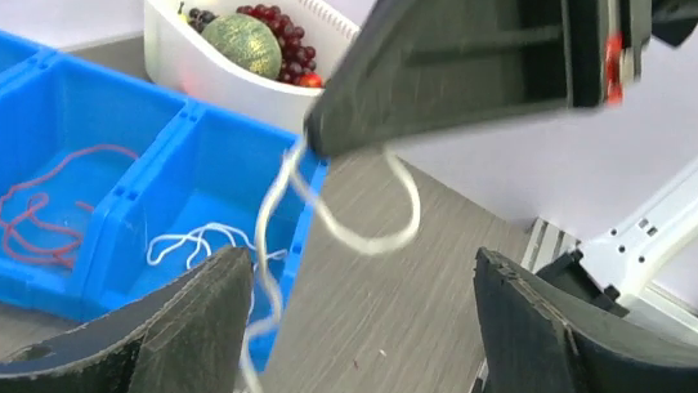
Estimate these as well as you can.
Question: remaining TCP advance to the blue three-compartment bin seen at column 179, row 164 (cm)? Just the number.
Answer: 26.1

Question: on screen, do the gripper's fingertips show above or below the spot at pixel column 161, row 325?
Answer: Above.

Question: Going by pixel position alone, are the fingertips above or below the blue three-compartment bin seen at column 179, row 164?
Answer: Below.

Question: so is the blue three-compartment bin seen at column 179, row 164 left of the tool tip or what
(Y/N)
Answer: Y.

